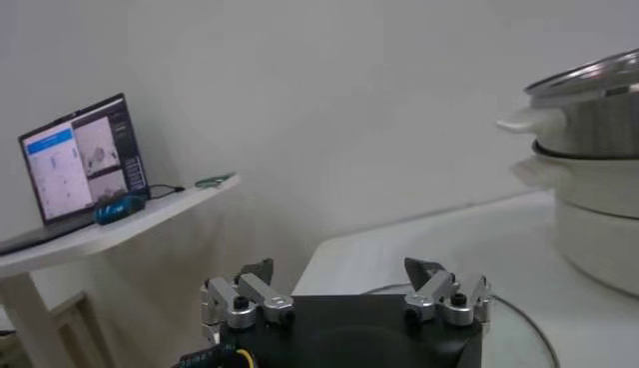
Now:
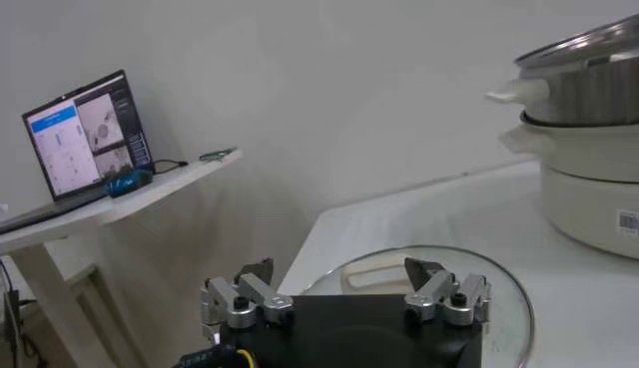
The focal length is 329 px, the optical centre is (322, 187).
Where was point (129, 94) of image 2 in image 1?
[127, 117]
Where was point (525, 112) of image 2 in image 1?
[537, 142]
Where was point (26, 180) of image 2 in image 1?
[18, 203]
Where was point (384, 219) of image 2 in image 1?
[387, 250]
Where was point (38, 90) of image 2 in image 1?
[37, 112]
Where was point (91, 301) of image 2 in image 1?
[76, 331]
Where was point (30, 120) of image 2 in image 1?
[26, 142]
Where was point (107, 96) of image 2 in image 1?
[105, 119]
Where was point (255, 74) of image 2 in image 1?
[256, 100]
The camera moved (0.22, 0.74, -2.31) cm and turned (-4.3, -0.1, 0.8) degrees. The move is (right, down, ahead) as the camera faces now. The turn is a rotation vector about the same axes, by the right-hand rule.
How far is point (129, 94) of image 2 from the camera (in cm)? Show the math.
Same point in image 1: (127, 117)
Lens distortion: small
Corrected for the turn = (127, 117) rotated by (4.3, 0.1, -0.8) degrees = (123, 94)
Disparity in x = 123 - 129 = -6 px, too small to triangulate
Depth ≈ 74.2 cm
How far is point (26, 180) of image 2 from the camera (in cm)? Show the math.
Same point in image 1: (18, 203)
Lens distortion: small
Corrected for the turn = (18, 203) rotated by (4.3, 0.1, -0.8) degrees = (20, 183)
Disparity in x = 20 - 26 = -6 px, too small to triangulate
Depth ≈ 101.4 cm
